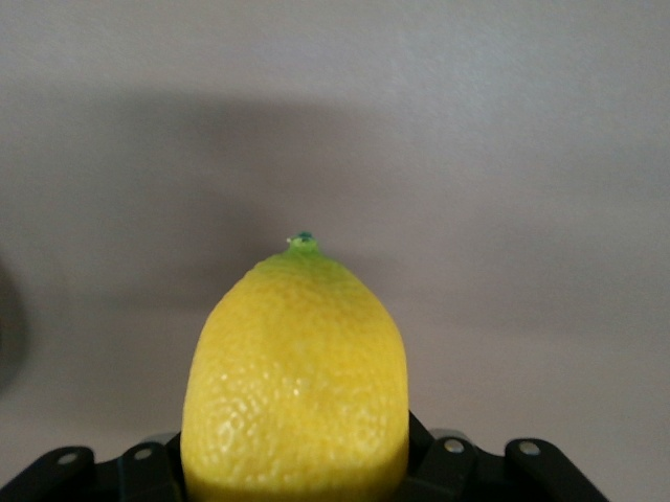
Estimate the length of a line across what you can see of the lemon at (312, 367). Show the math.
Real size ≈ 5.8 cm
Opposite edges: (192, 367), (405, 367)
Size in the image = 405 - 192 = 213 px
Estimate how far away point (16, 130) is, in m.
0.253
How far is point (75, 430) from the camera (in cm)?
34.2
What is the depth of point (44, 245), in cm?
28.1
